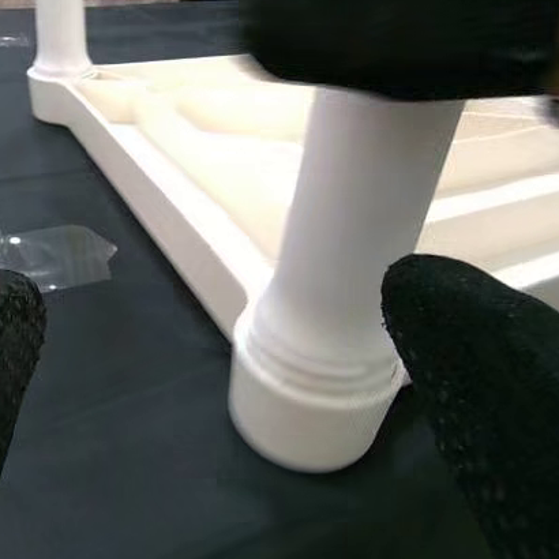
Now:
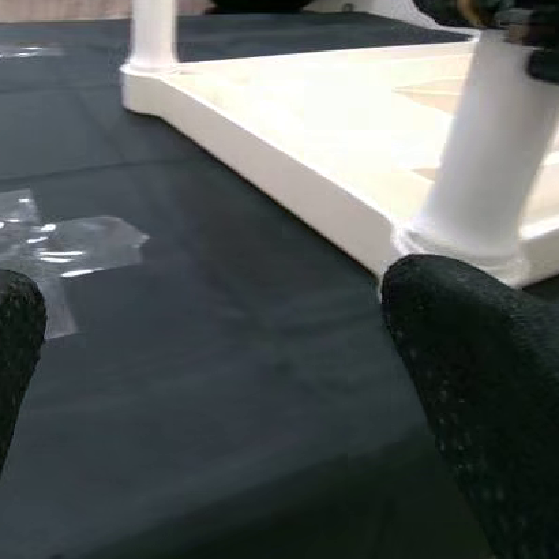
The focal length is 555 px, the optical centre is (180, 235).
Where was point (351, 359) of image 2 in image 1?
hidden
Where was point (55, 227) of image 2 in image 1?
[16, 238]
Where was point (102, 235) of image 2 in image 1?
[68, 247]
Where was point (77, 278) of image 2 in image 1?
hidden
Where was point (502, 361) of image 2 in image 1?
on the gripper
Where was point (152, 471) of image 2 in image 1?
[114, 529]
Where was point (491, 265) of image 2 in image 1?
hidden
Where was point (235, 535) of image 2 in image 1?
out of view
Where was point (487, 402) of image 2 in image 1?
on the gripper
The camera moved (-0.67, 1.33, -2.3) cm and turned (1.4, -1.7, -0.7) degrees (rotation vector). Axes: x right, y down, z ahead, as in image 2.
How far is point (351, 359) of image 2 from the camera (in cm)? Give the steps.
Match in image 1: hidden, so can't triangulate
Depth by eye: about 24.7 cm
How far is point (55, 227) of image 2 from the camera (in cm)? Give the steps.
Match in image 1: (16, 238)
Lens distortion: small
Without the rotation = (16, 238) rotated by (-1.4, 1.7, 0.7) degrees = (34, 250)
Disparity in y = 250 - 227 = 23 px
Pixels from centre = 250 - 235 = 15 px
Depth = (focal length * move down - pixels from centre * move ahead) / disparity = (555 * 1.33 - 15 * (-2.3)) / 23 = (738.15 - (-34.5)) / 23 = 772.65 / 23 = 33.6 cm
